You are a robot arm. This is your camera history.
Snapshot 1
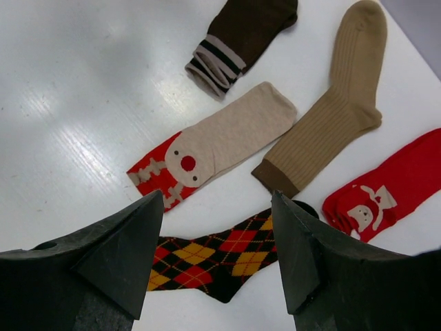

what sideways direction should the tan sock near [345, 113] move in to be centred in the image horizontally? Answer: Left.
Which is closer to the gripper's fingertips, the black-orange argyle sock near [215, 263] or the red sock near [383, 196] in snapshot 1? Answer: The black-orange argyle sock.
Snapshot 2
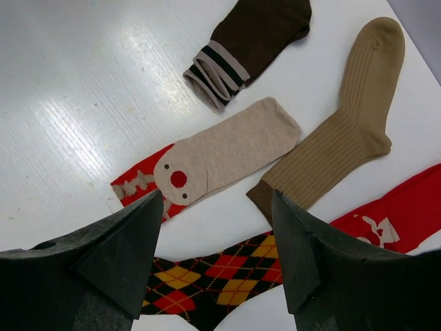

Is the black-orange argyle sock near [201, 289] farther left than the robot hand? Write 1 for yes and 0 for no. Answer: 1
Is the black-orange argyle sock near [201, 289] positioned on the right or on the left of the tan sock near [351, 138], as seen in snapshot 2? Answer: Left.
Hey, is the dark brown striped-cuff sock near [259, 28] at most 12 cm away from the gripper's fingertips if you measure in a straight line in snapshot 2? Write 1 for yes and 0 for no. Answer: 0
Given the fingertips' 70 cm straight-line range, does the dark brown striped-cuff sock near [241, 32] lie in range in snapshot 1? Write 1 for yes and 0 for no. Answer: 1
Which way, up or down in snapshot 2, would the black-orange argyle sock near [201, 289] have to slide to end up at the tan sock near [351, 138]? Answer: Up.
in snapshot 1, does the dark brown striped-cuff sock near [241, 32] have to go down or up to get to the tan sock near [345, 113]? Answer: Down.
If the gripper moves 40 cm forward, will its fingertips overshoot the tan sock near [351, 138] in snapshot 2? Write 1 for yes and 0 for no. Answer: 1
